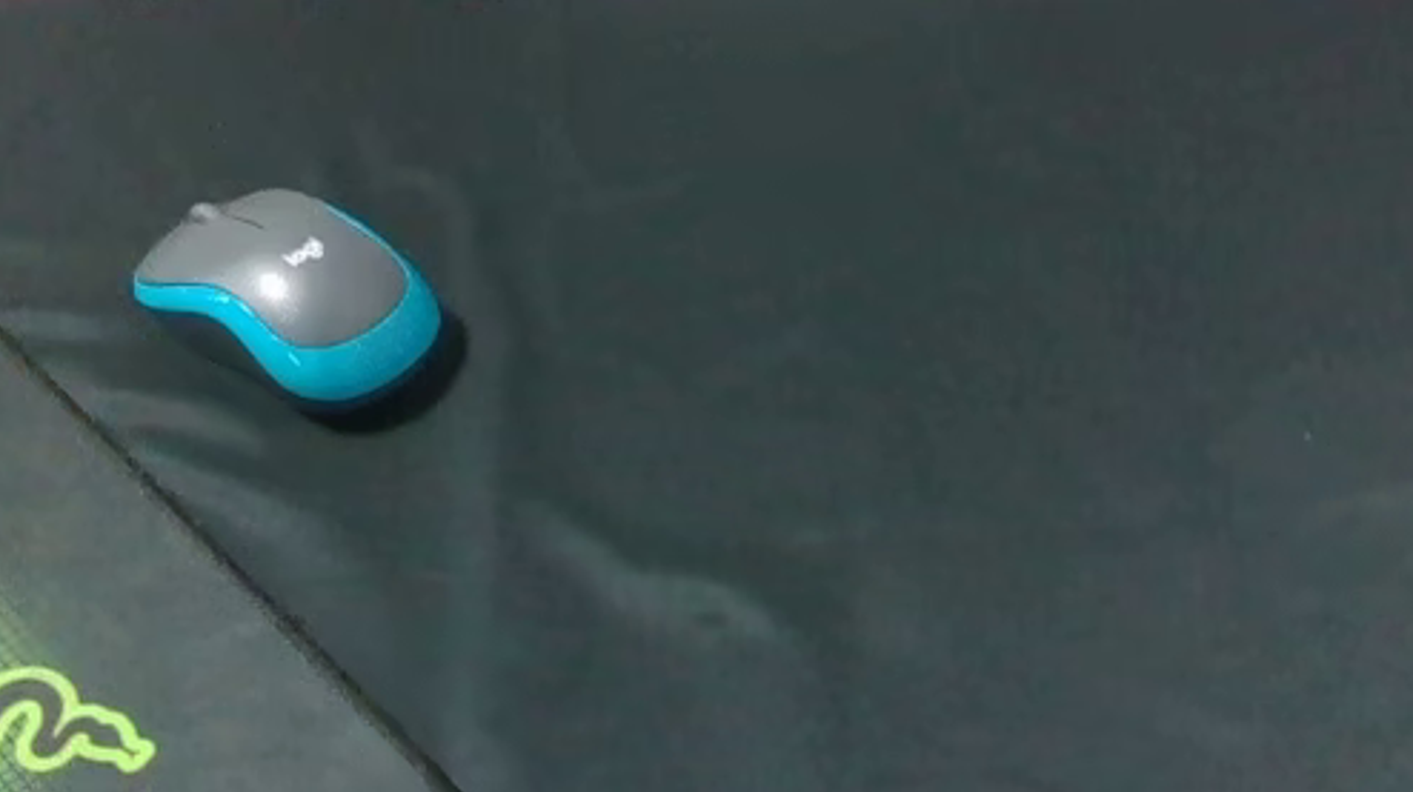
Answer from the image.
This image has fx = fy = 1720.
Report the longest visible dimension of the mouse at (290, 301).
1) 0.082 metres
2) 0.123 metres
1
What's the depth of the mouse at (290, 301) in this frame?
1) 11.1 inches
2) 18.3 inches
2
